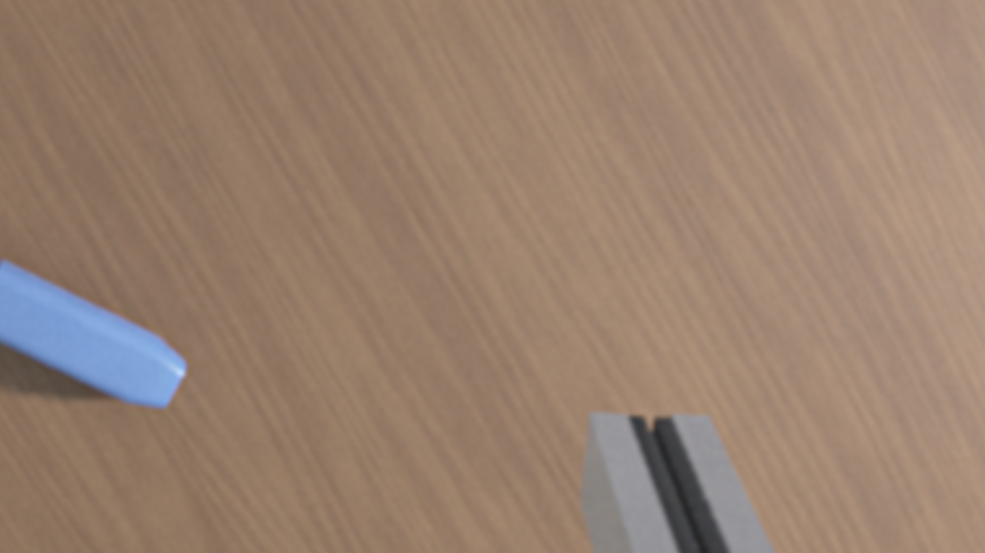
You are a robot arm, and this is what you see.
Query: what is distance of the plug to the camera
Tell me briefly.
Result: About 19.8 cm.
Query: What lateral offset separates the plug from the gripper's fingertips? Tell me briefly.
Result: Approximately 7.7 cm to the left.
Query: How far is the point at (141, 183) from where the picture was taken? Tell me briefly.
Result: 21.0 cm, roughly.
Query: Is the target, the point at (141, 183), left or right of where the fingers are? Answer in a sentence.
Result: That's left.
